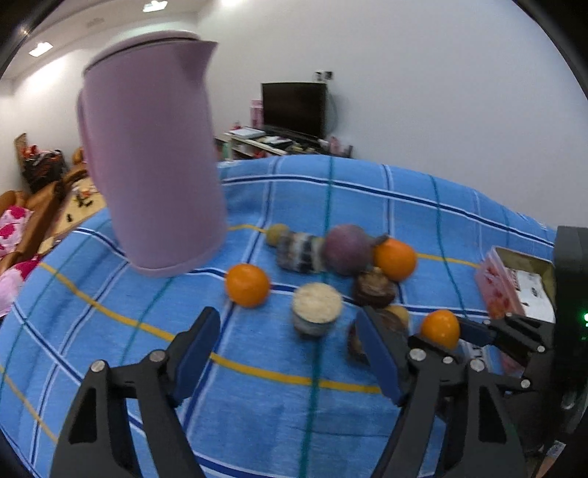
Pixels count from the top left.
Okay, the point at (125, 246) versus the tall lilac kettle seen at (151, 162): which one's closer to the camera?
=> The tall lilac kettle seen at (151, 162) is closer to the camera.
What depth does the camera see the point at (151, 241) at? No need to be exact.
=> Close to 0.20m.
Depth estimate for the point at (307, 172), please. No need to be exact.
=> 0.29m, roughly.
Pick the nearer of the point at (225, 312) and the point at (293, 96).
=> Going with the point at (225, 312).
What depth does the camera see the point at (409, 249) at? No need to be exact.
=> I'd estimate 0.21m.
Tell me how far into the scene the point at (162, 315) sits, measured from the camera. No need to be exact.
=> Somewhere near 0.18m.
